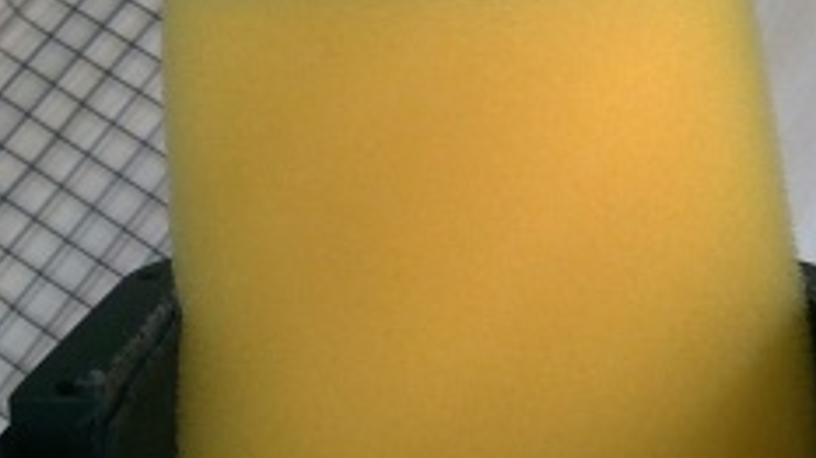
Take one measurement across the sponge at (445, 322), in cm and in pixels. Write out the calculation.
True size ≈ 6.9 cm
Edge pixels: (182, 337), (805, 302)
Apparent size = sqrt((805 - 182)^2 + (337 - 302)^2) = 624 px
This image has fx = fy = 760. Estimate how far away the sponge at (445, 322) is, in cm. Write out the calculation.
Depth = focal length * true size / apparent size = 760 * 6.9 / 624 = 8.4 cm
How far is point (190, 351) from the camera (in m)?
0.08
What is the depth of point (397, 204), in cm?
8.4
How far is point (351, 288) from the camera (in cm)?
8.3
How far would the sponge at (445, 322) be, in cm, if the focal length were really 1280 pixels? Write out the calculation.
Depth = focal length * true size / apparent size = 1280 * 6.9 / 624 = 14.2 cm
